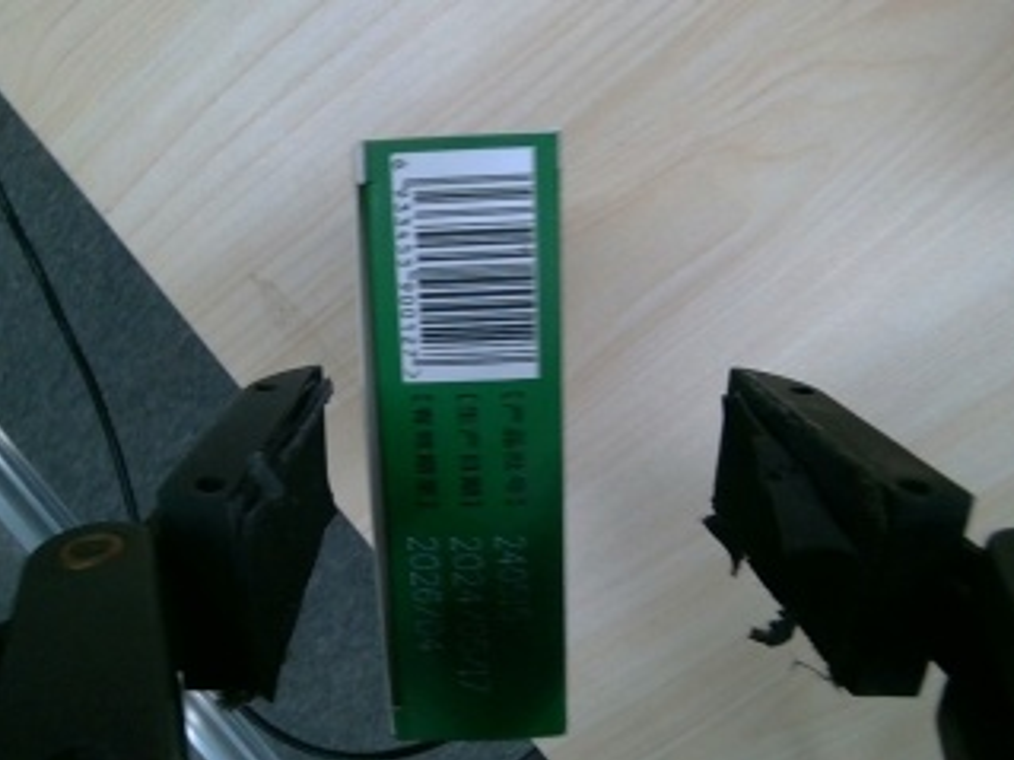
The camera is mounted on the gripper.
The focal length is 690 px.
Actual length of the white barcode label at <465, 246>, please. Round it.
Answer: 3 centimeters
